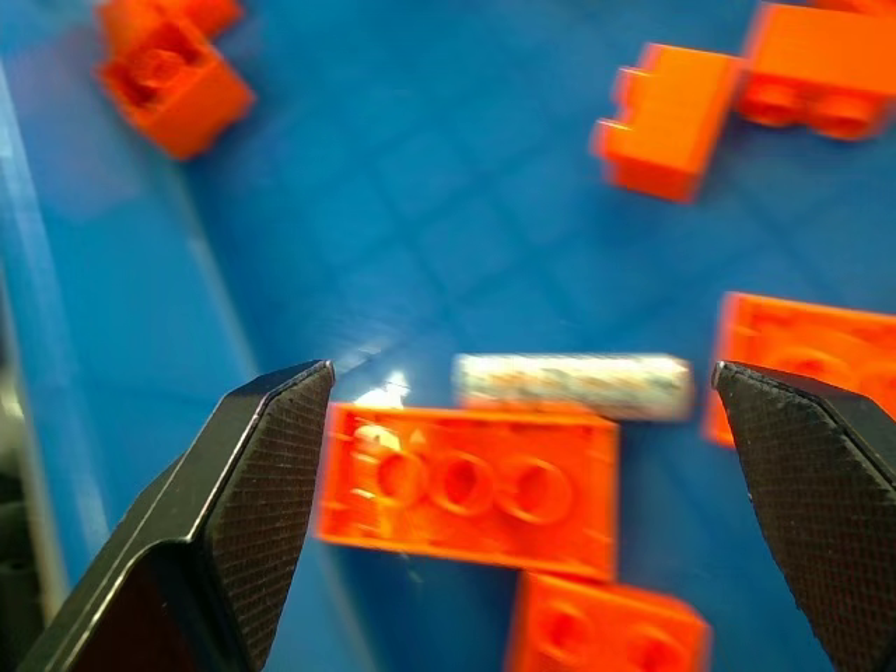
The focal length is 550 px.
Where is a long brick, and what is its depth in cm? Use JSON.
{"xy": [468, 486], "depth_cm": 12.0}
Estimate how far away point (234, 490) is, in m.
0.064
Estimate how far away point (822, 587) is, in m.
0.071
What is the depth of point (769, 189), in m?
0.139
